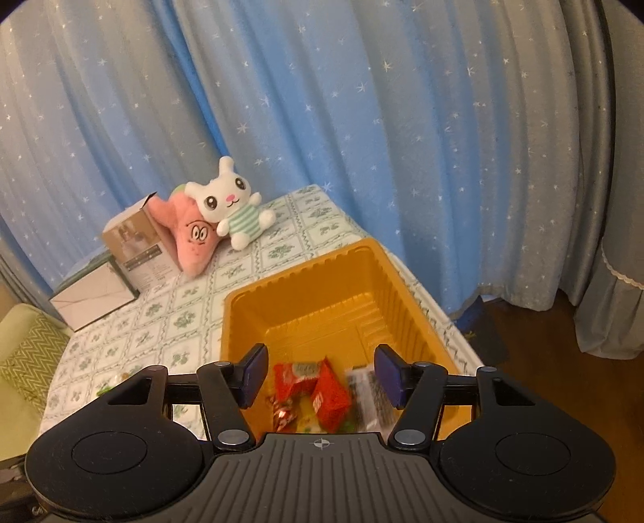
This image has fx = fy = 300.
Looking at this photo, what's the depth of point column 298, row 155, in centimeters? Its depth is about 76.5 centimeters.
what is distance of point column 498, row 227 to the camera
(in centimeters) That's 94.6 centimeters.
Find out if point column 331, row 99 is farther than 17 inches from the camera yes
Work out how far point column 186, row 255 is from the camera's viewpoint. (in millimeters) Approximately 598 millimeters.
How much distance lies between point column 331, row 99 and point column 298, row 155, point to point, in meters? It comes to 0.180 meters.
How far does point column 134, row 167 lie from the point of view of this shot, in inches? Point column 134, row 167 sits about 30.0 inches away.
